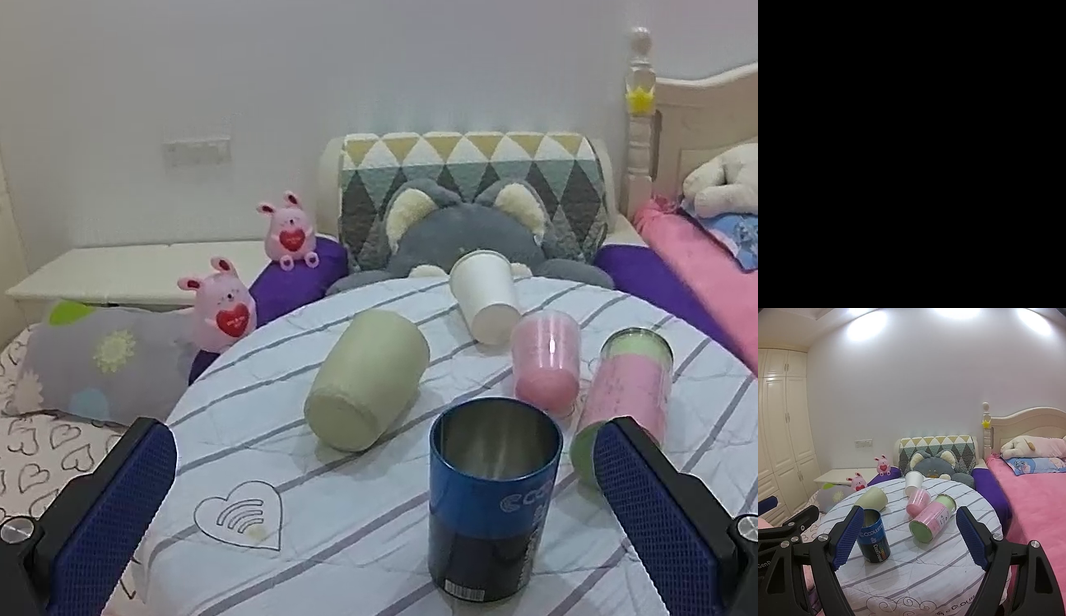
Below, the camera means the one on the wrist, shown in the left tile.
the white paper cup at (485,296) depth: 487 mm
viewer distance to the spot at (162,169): 1453 mm
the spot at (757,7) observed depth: 946 mm
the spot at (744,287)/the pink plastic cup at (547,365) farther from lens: The spot at (744,287)
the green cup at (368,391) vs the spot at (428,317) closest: The green cup at (368,391)
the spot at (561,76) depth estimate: 1160 mm
